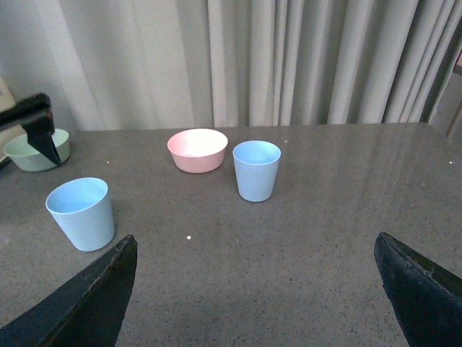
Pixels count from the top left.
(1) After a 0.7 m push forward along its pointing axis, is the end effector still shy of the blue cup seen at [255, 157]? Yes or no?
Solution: No.
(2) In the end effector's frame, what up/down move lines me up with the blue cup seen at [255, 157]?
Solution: 0.154 m down.
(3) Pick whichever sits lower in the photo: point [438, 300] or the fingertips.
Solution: Point [438, 300].
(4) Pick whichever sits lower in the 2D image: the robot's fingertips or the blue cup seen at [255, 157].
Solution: The robot's fingertips.
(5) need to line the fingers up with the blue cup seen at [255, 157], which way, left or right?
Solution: Right.
